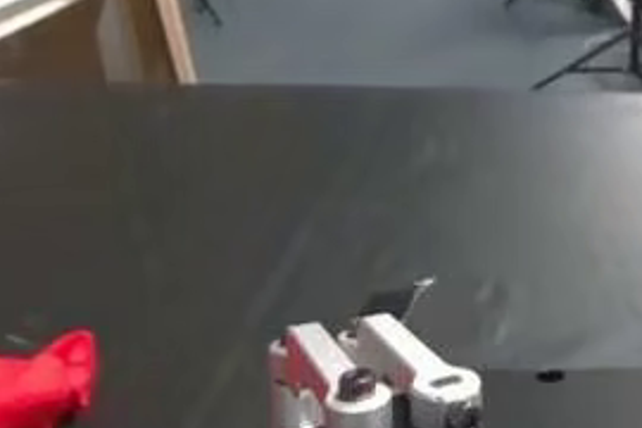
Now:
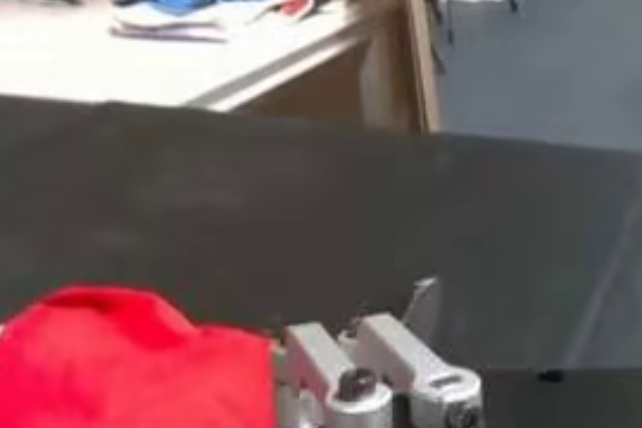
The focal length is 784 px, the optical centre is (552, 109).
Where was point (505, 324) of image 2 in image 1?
[201, 264]
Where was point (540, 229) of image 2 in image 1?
[252, 169]
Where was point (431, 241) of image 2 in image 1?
[133, 192]
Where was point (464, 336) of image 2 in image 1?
[157, 281]
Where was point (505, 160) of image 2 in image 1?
[225, 105]
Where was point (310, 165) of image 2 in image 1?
[1, 126]
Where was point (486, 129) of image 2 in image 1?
[268, 82]
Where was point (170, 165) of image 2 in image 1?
out of view
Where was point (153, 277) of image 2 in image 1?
out of view
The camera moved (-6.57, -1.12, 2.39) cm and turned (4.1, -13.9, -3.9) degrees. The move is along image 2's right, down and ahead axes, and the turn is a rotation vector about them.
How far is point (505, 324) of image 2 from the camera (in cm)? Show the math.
In image 1: (201, 264)
Lens distortion: small
Without the rotation = (201, 264) rotated by (-4.1, 13.9, 3.9) degrees = (396, 293)
Shift in x = 396 - 505 = -109 px
Pixels from centre = 396 - 552 = -156 px
Depth = (focal length * move right - pixels from centre * move ahead) / shift = (784 * (-6.57) - (-156) * 2.39) / (-109) = (-5150.88 - (-372.84)) / (-109) = -4778.04 / (-109) = 43.8 cm
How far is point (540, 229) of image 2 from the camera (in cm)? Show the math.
In image 1: (252, 169)
Lens distortion: small
Without the rotation = (252, 169) rotated by (-4.1, 13.9, 3.9) degrees = (449, 207)
Shift in x = 449 - 540 = -91 px
Pixels from centre = 449 - 552 = -103 px
Depth = (focal length * move right - pixels from centre * move ahead) / shift = (784 * (-6.57) - (-103) * 2.39) / (-91) = (-5150.88 - (-246.17)) / (-91) = -4904.71 / (-91) = 53.9 cm
